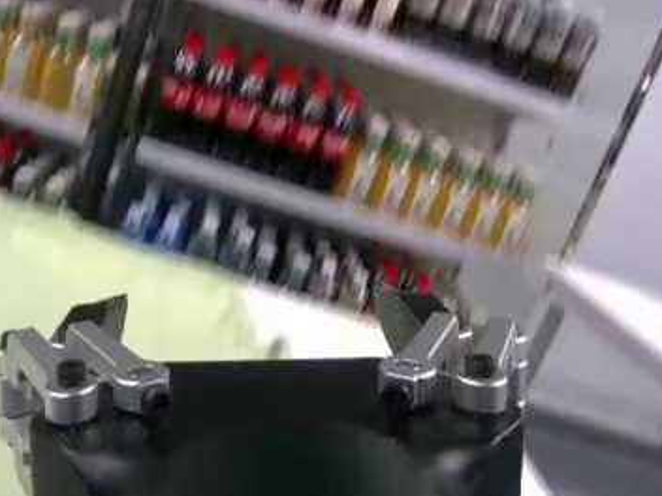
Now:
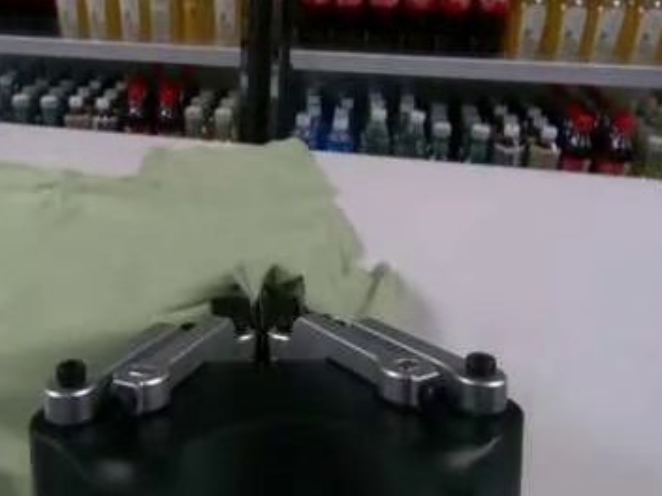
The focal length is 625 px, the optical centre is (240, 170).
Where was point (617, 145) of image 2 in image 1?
hidden
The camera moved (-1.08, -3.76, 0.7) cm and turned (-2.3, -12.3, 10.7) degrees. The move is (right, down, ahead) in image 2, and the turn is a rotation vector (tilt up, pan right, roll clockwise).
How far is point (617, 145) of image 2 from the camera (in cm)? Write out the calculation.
Match in image 1: hidden, so can't triangulate
Estimated depth ≈ 127.3 cm
